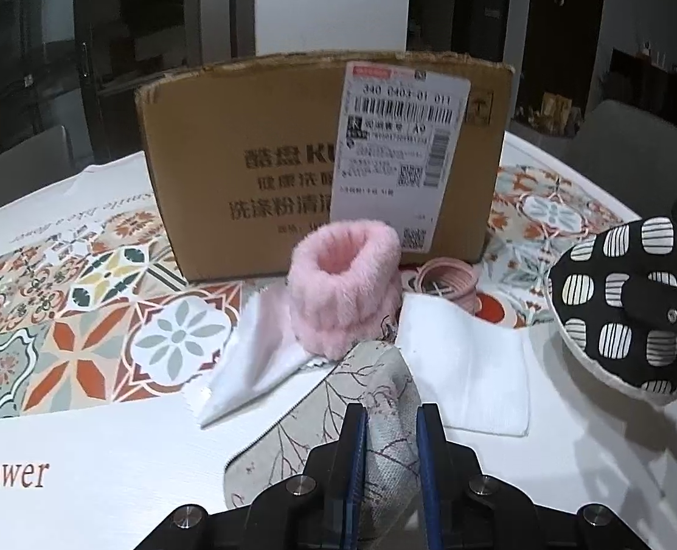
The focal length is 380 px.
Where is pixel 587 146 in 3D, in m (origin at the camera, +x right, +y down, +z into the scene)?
(0.406, -0.233, 0.504)

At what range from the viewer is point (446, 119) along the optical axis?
0.679ft

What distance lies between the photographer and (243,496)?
113 mm

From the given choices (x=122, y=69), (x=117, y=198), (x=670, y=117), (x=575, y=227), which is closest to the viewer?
(x=575, y=227)

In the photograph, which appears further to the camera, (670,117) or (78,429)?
(670,117)

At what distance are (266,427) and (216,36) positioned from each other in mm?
1607

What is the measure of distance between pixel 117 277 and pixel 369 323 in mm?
239

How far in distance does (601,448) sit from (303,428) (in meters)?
0.16

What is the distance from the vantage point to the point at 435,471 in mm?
74

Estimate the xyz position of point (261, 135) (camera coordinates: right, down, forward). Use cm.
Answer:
(-4.7, -8.3, 21.0)

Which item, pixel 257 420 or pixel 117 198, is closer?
pixel 257 420

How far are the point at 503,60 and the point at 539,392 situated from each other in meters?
2.89

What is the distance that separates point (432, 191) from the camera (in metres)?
0.24

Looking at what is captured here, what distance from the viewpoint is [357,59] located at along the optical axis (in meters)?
0.19

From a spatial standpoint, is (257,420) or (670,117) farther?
(670,117)

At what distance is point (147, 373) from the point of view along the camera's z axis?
20.8cm

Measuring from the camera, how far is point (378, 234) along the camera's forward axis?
0.22 m

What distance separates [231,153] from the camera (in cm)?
21.5

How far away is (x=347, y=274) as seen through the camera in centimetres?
18.9

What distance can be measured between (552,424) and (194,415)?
19.4cm

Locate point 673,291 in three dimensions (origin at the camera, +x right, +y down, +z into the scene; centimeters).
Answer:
(12.8, 0.2, 10.1)

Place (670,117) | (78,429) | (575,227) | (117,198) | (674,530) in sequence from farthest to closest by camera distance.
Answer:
1. (670,117)
2. (117,198)
3. (575,227)
4. (78,429)
5. (674,530)

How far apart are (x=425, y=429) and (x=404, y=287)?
0.17 m
